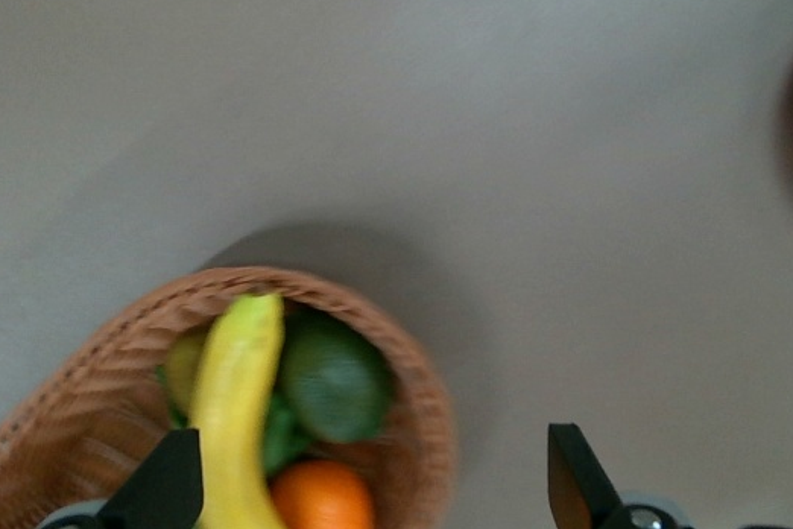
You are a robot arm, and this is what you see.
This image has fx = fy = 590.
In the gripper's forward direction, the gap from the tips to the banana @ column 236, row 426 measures 164 millimeters.
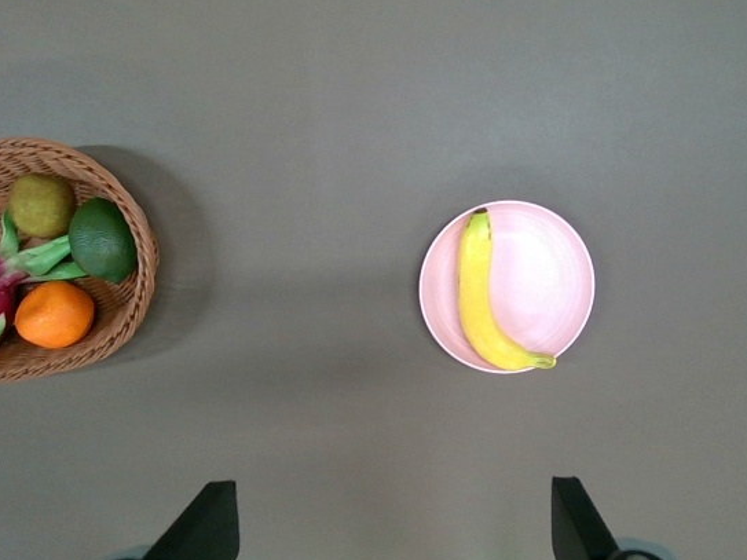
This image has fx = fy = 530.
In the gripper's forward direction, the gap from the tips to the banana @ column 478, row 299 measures 431 millimeters.
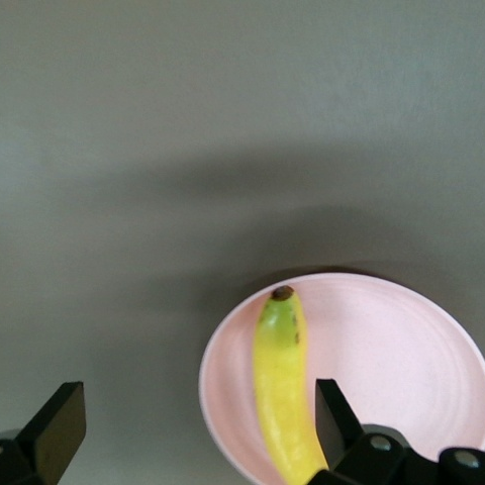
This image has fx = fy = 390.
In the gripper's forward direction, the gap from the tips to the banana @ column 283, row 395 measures 101 millimeters.
